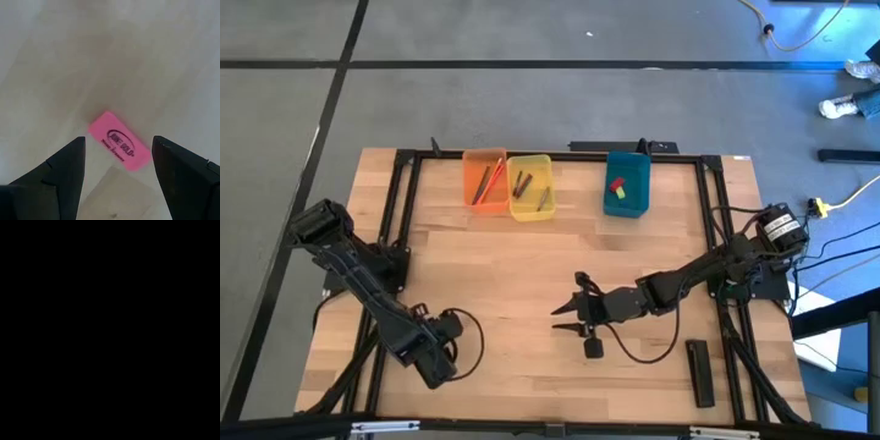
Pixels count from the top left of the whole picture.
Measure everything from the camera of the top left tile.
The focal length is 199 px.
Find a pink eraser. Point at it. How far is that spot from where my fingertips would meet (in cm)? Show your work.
Where the fingertips would meet: at (116, 146), depth: about 11.0 cm
Pink eraser: at (119, 148), depth: about 13.4 cm
Forward = object depth - fingertip depth = 13.4 - 11.0 = 2.4 cm
Right of the fingertips: about 0.4 cm
Down from the fingertips: about 0.6 cm
Distance = sqrt(forward^2 + right^2 + down^2) = sqrt(2.4^2 + 0.4^2 + 0.6^2) = 2.5 cm
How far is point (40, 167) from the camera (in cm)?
6.9
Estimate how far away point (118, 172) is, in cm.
14.5
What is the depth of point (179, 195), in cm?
7.0
